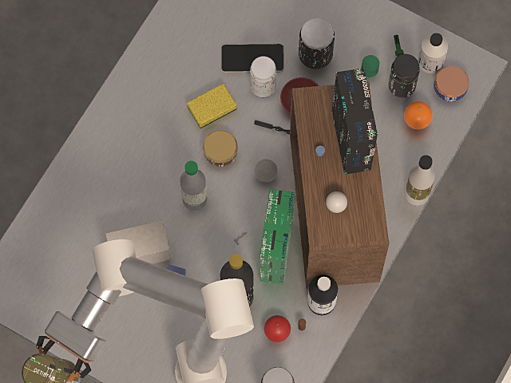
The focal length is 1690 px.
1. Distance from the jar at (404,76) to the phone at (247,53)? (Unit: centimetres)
Roughly 41 cm in a straight line.
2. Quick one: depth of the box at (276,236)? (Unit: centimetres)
Roughly 385 cm.
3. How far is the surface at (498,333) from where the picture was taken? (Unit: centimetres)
Roughly 484 cm from the viewpoint.
